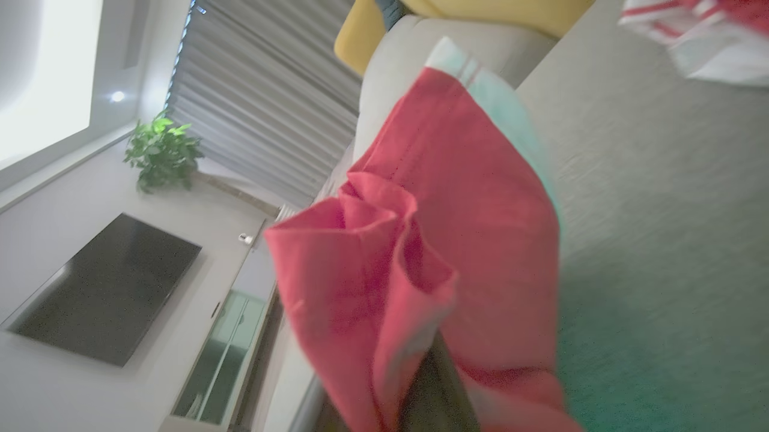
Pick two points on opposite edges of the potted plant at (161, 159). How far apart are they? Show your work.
Real size ~ 73.7 cm
Edges: (147, 192), (175, 127)
Apparent size = sqrt((175 - 147)**2 + (192 - 127)**2) = 71 px
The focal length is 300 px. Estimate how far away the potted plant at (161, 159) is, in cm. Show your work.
Depth = focal length * real size / apparent size = 300 * 73.7 / 71 = 311.4 cm
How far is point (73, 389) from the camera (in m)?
1.704
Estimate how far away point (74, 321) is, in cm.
185.7
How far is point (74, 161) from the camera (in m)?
2.666
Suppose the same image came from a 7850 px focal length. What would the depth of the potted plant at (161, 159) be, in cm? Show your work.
Depth = focal length * real size / apparent size = 7850 * 73.7 / 71 = 8148.5 cm
